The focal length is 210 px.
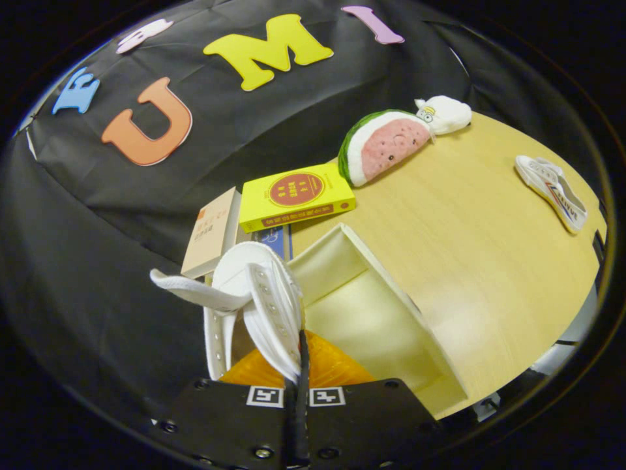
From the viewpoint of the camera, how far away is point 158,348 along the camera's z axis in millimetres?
489

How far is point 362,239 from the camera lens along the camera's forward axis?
0.435 metres

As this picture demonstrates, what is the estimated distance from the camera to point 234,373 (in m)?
0.080

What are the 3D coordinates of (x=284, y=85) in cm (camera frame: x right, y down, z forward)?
(-8.3, -55.8, 50.3)

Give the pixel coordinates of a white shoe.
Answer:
(261,307)

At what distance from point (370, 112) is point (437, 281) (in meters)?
0.698

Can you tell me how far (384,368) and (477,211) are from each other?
37.8cm

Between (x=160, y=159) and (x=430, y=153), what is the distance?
86.2 cm

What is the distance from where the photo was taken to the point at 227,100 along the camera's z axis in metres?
0.490

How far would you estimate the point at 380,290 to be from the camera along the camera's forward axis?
0.336 meters

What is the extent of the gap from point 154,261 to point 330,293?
2.464 ft

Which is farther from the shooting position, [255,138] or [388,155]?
[255,138]

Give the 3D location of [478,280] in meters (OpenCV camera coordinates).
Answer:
(0.284, 0.086, 0.264)

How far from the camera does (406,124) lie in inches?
16.49

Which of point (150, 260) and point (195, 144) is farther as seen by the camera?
point (150, 260)

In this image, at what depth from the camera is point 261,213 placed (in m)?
0.461

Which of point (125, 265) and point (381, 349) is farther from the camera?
point (125, 265)

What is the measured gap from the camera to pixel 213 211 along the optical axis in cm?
56.9

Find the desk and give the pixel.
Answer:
(486, 260)
